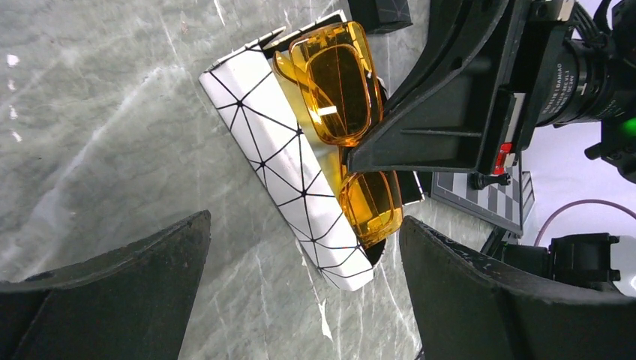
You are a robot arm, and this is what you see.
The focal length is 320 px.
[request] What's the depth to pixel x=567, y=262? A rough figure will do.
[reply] Roughly 42 centimeters
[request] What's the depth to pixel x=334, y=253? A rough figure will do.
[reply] Roughly 20 centimeters
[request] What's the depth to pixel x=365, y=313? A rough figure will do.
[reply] Roughly 27 centimeters
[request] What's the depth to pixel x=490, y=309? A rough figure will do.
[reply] Roughly 7 centimeters
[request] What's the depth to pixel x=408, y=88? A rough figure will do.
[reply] Roughly 19 centimeters
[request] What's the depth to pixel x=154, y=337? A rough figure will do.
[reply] Roughly 10 centimeters
